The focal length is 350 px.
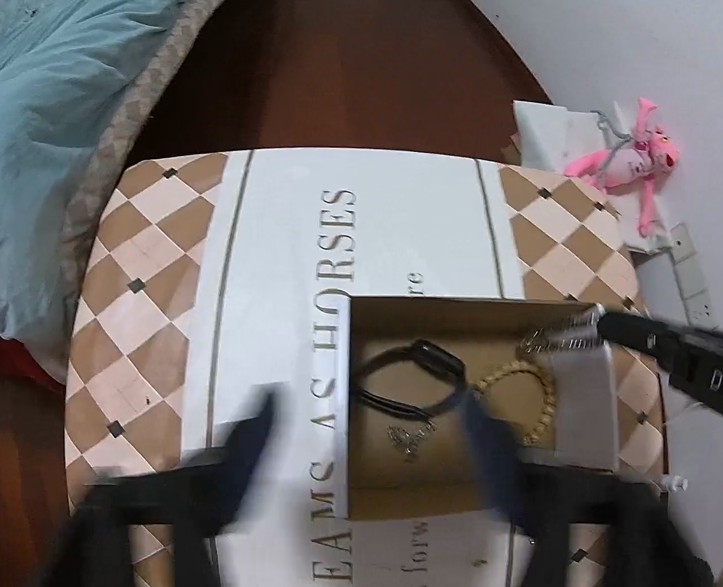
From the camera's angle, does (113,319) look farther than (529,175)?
No

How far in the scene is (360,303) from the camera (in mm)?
198

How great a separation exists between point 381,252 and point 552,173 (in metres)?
0.234

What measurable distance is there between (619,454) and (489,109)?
1.159 m

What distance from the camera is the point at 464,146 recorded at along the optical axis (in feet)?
3.138

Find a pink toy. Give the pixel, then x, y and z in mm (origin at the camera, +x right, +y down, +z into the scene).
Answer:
[630,166], at (634, -304, 598)

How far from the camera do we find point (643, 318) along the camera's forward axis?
0.129m

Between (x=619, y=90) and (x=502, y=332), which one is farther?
(x=619, y=90)

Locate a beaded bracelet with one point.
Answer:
[519, 394]

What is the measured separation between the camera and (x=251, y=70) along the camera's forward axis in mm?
1025

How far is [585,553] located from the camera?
0.637 ft

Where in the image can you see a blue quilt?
(14, 79)

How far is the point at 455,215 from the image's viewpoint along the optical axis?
0.300 m

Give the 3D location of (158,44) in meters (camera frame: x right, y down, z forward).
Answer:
(-0.330, -0.404, 0.380)

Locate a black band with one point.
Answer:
(409,381)

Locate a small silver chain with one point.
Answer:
(409, 436)

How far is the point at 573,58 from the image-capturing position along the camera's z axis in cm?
78.9

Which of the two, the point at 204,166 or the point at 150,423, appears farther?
the point at 204,166

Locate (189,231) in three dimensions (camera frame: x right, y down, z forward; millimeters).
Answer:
(-150, -54, 273)

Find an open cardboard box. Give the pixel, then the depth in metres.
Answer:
(581, 412), 0.207 metres

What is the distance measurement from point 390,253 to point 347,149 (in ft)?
0.393

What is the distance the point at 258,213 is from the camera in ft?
0.933

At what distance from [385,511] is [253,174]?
290 millimetres
